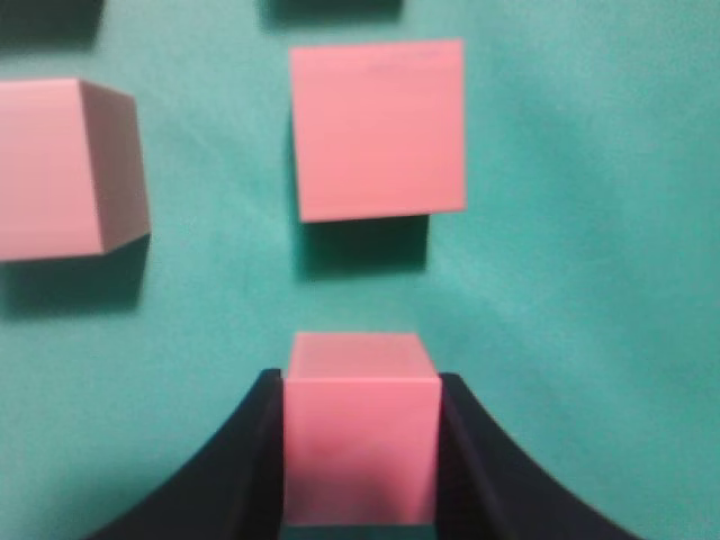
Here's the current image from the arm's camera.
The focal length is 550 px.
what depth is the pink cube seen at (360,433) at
106mm.
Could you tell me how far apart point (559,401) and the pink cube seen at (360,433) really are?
They're about 61mm apart.
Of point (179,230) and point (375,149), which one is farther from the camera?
Point (179,230) is further.
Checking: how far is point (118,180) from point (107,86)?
Roughly 26mm.
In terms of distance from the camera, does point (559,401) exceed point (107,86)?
yes
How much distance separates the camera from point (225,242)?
That's 127mm.
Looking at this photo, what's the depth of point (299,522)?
The depth is 108mm.
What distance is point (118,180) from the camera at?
107mm.
